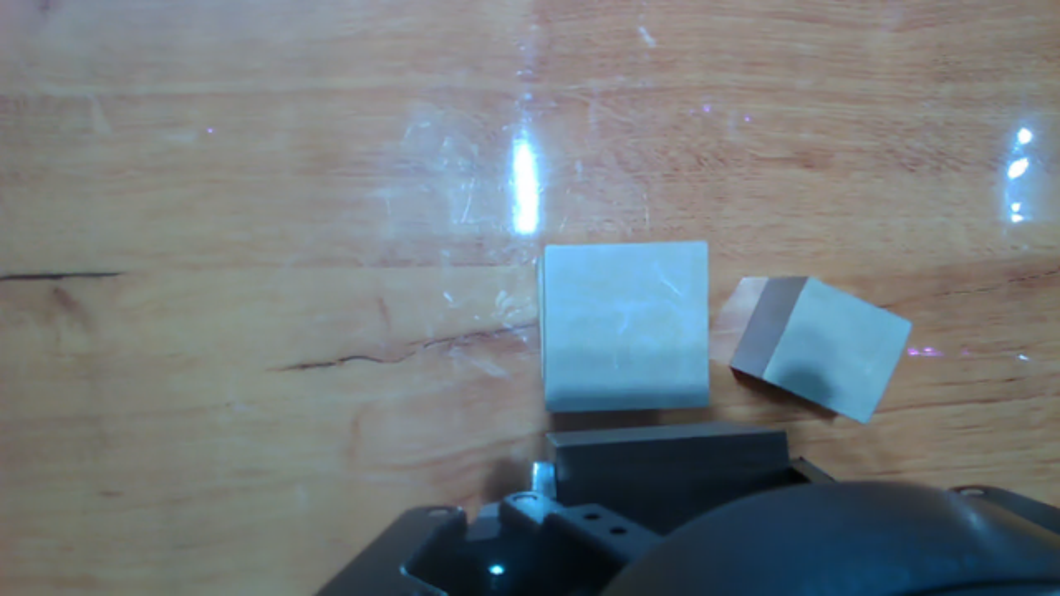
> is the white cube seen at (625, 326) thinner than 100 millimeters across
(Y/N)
Y.
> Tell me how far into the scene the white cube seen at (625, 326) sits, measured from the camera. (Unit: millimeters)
About 261 millimeters.
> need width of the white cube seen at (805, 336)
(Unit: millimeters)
About 56 millimeters.
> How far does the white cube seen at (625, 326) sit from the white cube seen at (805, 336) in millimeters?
About 158 millimeters.
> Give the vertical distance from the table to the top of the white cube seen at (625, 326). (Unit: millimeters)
About 179 millimeters.
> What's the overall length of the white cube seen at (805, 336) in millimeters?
About 96 millimeters.
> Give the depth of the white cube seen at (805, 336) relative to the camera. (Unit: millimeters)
About 380 millimeters.
